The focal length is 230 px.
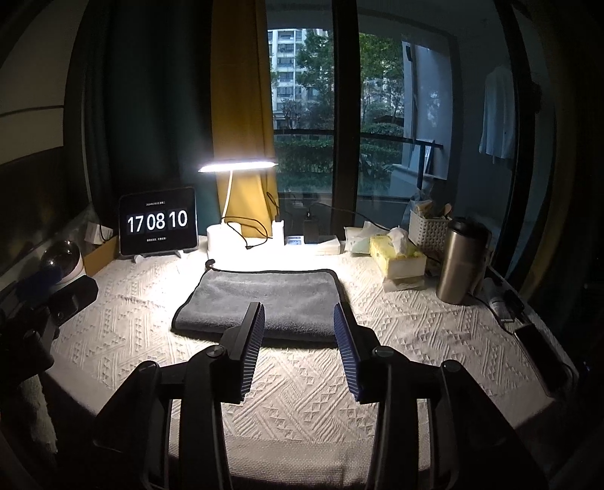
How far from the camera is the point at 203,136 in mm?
535

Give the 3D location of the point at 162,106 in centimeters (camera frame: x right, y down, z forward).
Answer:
(-38.4, -39.6, 48.6)

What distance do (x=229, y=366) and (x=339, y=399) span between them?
0.243 metres

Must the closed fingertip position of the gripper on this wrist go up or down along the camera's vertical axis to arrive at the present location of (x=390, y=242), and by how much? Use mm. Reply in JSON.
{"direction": "up", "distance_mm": 45}

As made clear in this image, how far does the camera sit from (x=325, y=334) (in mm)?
336

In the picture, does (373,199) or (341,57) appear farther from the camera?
(373,199)

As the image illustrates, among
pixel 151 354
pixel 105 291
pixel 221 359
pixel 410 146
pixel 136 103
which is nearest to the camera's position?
pixel 221 359

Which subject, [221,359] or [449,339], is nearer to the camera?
[221,359]

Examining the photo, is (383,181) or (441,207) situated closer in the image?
(441,207)

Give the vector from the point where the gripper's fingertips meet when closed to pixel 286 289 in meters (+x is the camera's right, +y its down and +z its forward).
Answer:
(-0.025, 0.049, 0.322)

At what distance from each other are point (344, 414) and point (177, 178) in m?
0.691

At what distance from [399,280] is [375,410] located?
295mm

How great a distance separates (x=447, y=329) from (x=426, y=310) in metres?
0.065

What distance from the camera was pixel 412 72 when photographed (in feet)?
6.221

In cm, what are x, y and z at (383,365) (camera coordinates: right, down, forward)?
(3.1, 4.3, 7.3)

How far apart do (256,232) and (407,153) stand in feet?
6.997

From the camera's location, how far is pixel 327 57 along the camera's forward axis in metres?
0.590

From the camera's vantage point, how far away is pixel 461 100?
4.865ft

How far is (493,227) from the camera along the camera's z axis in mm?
1506

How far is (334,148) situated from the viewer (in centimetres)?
69.5

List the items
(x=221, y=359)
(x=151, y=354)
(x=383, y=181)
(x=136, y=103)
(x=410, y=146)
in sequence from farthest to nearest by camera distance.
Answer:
1. (x=383, y=181)
2. (x=410, y=146)
3. (x=136, y=103)
4. (x=151, y=354)
5. (x=221, y=359)

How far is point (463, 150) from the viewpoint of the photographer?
168.5 cm

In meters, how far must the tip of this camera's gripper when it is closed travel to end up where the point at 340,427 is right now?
0.200

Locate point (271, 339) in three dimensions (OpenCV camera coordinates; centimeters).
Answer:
(-4.3, 14.8, 34.8)

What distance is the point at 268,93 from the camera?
469 mm

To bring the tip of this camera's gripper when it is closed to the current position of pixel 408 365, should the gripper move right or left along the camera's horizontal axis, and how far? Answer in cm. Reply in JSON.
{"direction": "right", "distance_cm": 3.9}

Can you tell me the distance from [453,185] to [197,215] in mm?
2307
